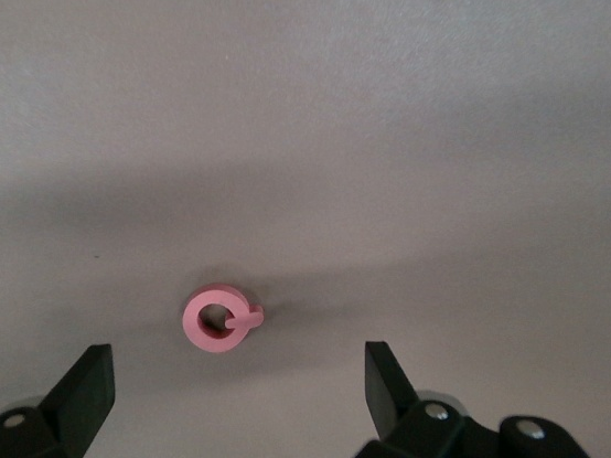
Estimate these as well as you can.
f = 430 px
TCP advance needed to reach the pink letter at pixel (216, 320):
0.048 metres
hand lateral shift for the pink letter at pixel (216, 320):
left by 0.014 metres
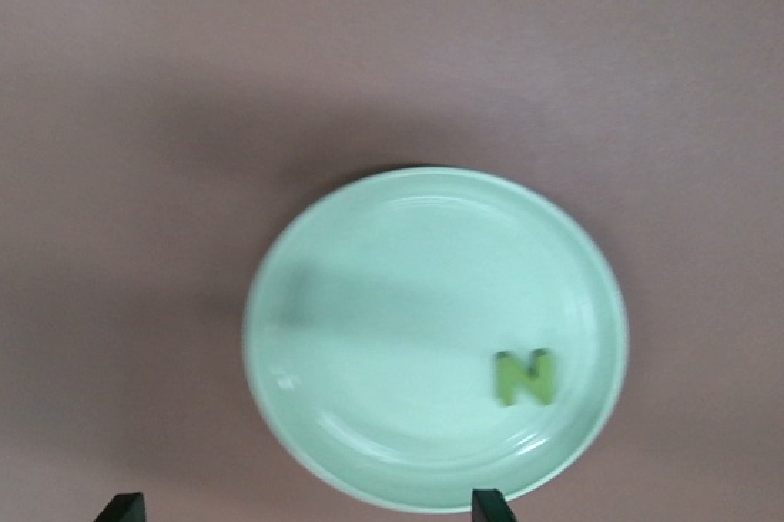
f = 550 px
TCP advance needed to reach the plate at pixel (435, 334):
0.150 metres
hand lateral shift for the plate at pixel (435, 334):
right by 0.063 metres
